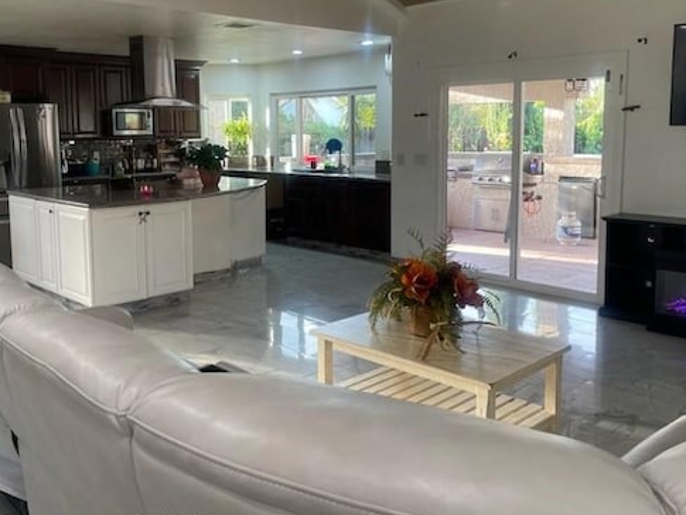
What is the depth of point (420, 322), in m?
2.977
